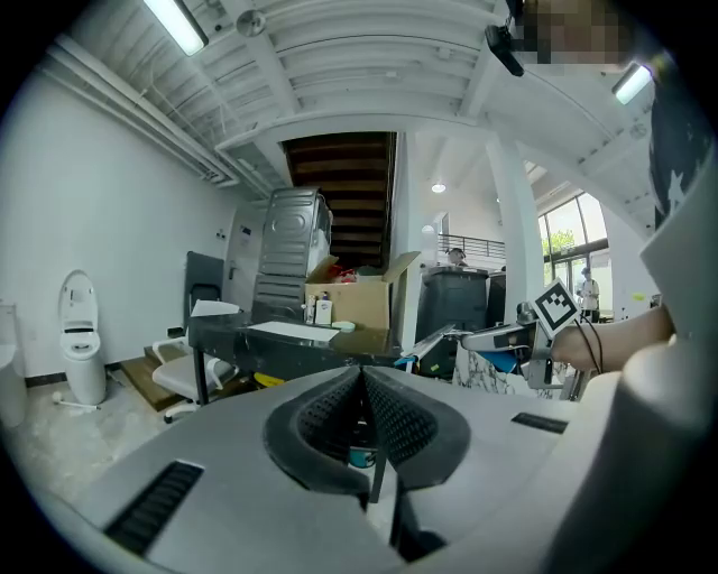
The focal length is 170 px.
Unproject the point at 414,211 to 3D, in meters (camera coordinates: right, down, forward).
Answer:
(0.449, -0.611, 1.286)

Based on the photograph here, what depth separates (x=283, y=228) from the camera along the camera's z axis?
1.419m

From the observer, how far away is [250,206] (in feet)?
9.628

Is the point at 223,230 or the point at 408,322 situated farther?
the point at 223,230

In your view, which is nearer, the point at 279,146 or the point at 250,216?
the point at 279,146

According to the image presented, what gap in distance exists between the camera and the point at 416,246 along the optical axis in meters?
1.262

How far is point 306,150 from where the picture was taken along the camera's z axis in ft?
5.610

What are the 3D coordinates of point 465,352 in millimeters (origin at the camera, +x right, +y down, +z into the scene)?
(626, 399, 874)

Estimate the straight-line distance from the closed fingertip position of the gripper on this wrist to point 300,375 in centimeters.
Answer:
56.7

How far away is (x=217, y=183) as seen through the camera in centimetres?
195.4

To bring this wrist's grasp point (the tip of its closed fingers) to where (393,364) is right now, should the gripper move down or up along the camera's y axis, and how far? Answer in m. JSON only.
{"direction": "down", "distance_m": 0.208}

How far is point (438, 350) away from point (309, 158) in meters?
2.624

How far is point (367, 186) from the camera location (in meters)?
2.069

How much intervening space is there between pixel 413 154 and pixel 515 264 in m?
1.327

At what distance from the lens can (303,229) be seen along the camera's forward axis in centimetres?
140.7

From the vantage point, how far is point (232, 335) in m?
0.594

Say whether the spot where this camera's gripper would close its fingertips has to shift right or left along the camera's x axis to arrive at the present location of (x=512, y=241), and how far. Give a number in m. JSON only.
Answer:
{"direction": "right", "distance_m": 1.253}

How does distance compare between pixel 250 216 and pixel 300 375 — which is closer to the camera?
pixel 300 375

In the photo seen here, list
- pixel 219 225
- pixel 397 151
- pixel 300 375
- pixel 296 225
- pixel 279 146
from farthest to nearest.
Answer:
pixel 219 225 > pixel 397 151 > pixel 279 146 > pixel 296 225 > pixel 300 375

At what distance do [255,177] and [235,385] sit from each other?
2766 millimetres

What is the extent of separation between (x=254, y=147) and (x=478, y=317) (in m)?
3.173

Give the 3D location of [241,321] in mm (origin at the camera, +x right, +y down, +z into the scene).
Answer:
(-644, 195, 809)

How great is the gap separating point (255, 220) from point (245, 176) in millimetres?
1269

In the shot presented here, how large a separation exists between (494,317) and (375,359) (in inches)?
60.37

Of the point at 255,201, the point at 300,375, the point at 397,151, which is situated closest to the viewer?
the point at 300,375

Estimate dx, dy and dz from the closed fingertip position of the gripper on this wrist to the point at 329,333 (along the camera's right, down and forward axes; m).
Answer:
(-0.158, 0.183, 0.701)

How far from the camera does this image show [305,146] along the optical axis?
1686mm
